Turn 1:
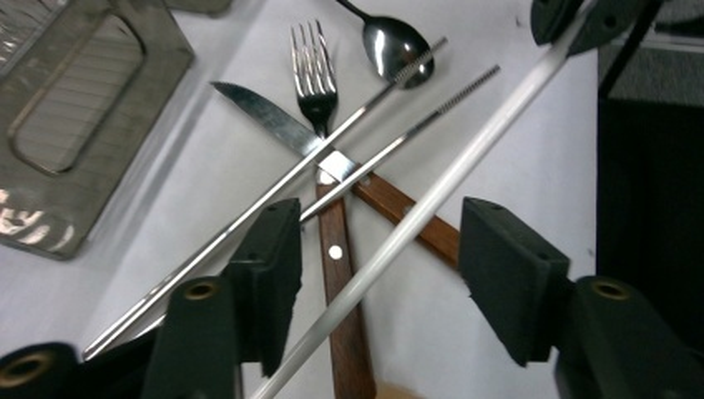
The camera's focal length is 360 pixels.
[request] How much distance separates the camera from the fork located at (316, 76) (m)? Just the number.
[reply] 0.219
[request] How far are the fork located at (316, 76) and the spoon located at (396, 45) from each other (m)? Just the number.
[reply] 0.051
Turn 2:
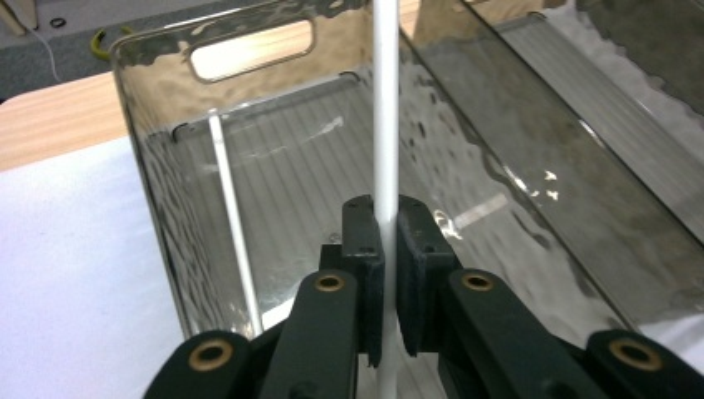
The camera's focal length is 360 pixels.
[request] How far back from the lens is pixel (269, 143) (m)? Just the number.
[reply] 0.256
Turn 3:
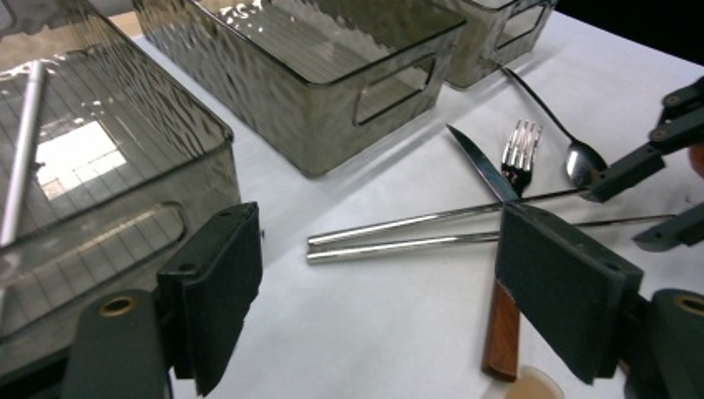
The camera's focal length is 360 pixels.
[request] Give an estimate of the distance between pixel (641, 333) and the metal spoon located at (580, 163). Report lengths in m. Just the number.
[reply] 0.258
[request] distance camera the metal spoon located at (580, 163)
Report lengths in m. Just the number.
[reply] 0.281
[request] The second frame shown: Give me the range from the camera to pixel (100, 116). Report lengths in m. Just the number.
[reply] 0.286
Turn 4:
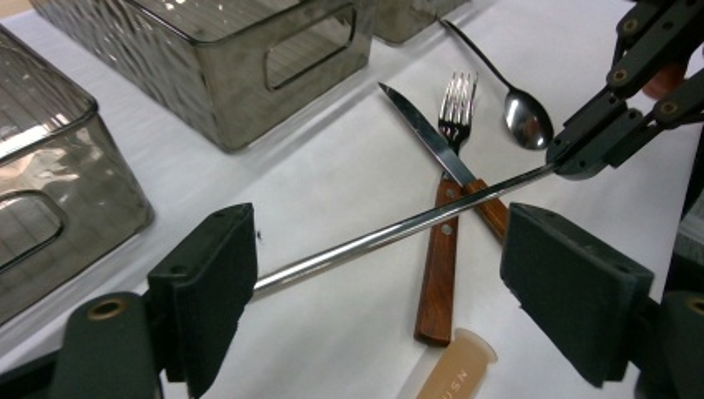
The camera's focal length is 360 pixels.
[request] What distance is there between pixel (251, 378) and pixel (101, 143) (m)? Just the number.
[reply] 0.116
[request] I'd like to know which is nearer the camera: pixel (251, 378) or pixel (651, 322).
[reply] pixel (651, 322)
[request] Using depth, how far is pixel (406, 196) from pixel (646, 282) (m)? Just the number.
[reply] 0.161
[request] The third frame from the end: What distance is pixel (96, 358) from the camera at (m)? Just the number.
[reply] 0.188
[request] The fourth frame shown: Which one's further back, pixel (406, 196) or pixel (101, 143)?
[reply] pixel (406, 196)
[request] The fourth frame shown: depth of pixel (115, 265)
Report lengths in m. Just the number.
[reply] 0.180
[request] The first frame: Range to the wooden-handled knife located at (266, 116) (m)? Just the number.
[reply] 0.202
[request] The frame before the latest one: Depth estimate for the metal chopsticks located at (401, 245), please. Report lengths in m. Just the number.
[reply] 0.221
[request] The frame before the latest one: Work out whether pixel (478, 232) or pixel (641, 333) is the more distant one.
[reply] pixel (478, 232)
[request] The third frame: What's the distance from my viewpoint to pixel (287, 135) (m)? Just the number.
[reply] 0.240
